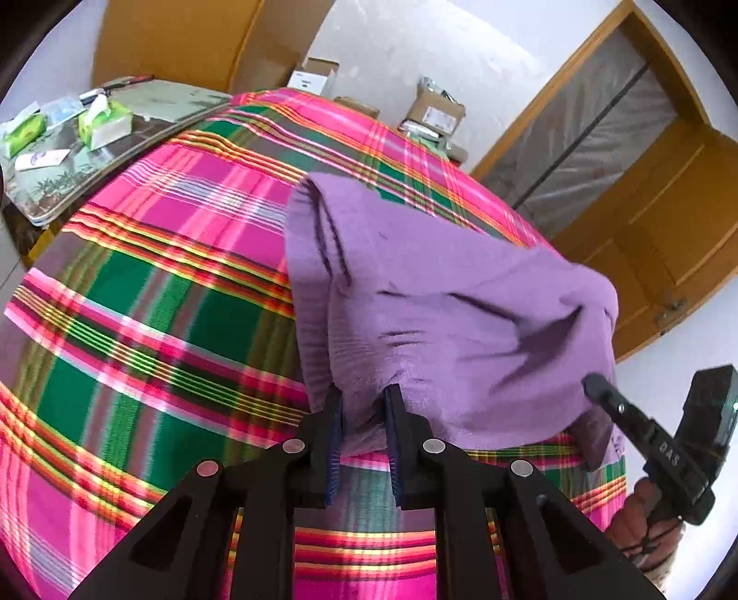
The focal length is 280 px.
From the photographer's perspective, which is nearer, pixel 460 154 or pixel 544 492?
pixel 544 492

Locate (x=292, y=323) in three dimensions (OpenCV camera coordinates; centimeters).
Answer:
(-4.5, 0.4, 16.7)

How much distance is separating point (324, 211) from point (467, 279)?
112 millimetres

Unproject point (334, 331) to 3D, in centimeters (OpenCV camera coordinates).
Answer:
(-1.7, 0.7, 14.7)

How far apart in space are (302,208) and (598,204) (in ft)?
6.407

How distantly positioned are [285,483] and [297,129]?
36.6 cm

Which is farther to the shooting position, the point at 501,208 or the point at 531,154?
the point at 531,154

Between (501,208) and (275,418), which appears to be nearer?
(275,418)

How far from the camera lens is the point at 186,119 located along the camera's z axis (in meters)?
0.408

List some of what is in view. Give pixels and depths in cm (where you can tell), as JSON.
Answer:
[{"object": "cluttered side table", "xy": [92, 143]}, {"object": "purple garment", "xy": [437, 314], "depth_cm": 18.7}, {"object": "wooden door", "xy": [668, 230]}, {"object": "plaid cloth", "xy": [151, 323], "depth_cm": 12.4}]

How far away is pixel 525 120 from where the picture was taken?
904mm

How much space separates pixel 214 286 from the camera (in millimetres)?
154

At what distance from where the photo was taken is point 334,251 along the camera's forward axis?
0.160 m

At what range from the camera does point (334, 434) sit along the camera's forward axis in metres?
0.087

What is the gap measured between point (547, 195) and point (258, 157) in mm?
1804

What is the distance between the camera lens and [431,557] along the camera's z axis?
125mm

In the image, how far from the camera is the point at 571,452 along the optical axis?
231 mm

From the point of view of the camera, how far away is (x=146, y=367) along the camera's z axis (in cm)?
11.4
